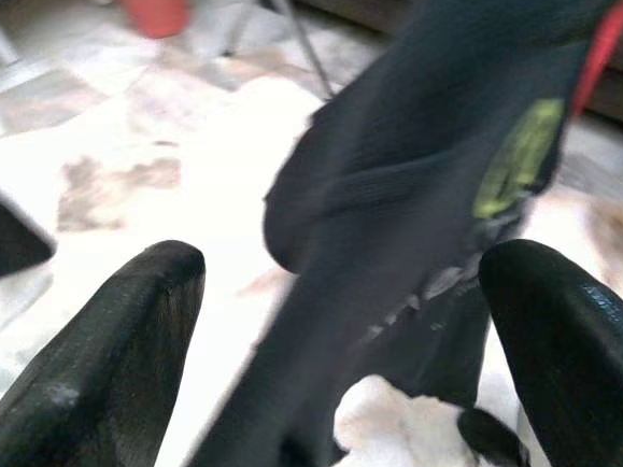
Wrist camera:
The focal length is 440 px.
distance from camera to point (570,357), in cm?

About 6.9 cm.

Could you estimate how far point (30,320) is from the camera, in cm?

About 91.5 cm.

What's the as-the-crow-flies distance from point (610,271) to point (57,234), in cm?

About 125.9 cm.

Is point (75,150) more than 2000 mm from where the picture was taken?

No.

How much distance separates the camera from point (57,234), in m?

About 1.027 m.

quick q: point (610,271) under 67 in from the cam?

Yes.

